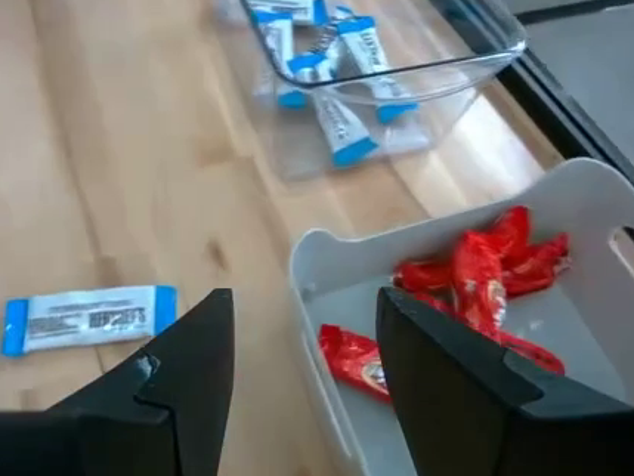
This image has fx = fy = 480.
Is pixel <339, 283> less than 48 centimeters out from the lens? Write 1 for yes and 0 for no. 1
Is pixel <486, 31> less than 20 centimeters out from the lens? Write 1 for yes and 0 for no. 0
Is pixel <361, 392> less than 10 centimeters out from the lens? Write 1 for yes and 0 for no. 0
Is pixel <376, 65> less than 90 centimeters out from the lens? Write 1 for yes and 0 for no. 1
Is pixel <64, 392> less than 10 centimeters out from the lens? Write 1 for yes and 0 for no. 0
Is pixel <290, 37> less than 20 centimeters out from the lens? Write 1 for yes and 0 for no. 0
